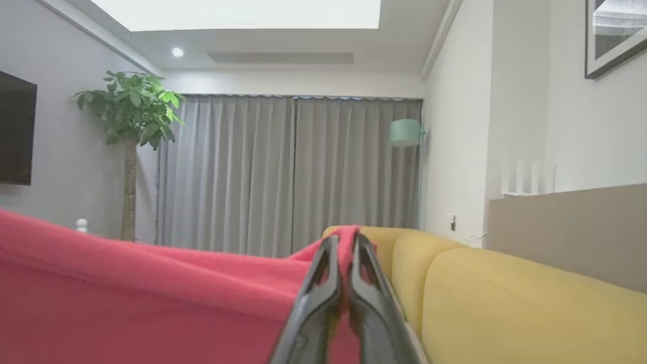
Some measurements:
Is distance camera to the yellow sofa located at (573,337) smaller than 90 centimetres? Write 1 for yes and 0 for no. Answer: 1
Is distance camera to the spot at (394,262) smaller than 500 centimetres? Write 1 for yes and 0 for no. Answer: 1
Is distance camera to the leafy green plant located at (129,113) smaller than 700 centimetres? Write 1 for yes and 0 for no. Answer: 1
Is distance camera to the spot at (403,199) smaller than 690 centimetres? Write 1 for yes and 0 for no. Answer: 1
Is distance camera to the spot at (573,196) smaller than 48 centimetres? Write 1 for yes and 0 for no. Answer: 0
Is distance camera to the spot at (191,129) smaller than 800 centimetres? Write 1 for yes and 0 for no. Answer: 1
